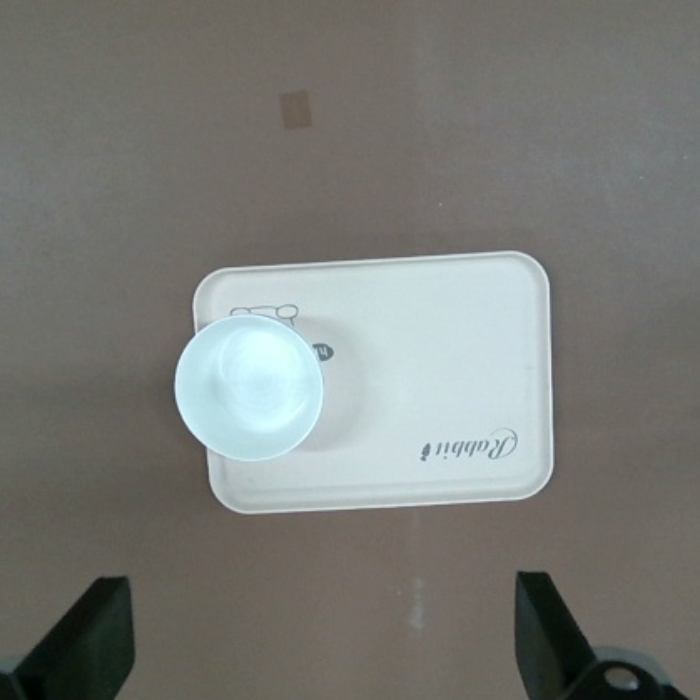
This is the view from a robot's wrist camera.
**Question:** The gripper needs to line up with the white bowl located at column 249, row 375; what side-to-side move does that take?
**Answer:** 0.092 metres left

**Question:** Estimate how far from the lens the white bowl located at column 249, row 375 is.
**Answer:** about 0.557 metres

